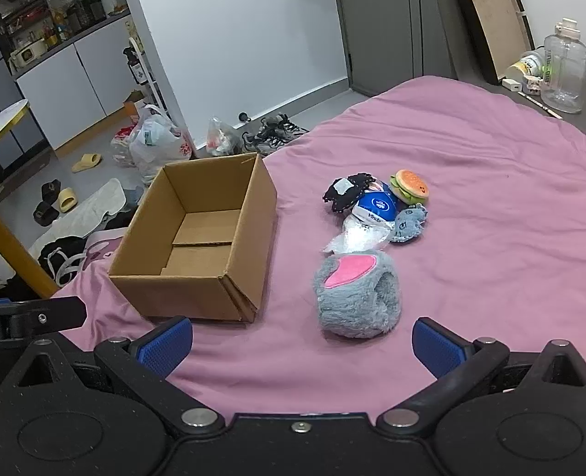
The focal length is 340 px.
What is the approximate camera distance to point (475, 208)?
402 millimetres

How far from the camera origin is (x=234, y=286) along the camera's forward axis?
0.324 meters

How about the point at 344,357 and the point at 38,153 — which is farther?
the point at 38,153

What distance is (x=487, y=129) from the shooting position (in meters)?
0.504

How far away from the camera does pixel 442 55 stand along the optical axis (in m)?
1.121

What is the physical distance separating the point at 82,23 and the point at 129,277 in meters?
2.483

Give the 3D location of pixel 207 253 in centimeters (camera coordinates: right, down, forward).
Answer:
(-11.7, 2.1, 45.7)

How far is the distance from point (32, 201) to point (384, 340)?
2.245m

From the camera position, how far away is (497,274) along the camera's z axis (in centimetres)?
32.7

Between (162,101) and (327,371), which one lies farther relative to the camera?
(162,101)

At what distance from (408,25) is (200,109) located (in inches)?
37.14

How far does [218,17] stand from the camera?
115.0 centimetres

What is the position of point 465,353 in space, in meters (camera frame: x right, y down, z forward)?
(0.051, 0.034, 0.088)

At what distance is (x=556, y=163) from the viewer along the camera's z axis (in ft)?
1.374

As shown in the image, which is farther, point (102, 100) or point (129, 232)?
point (102, 100)

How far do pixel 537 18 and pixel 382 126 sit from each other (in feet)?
2.582

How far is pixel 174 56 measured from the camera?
115.3 centimetres
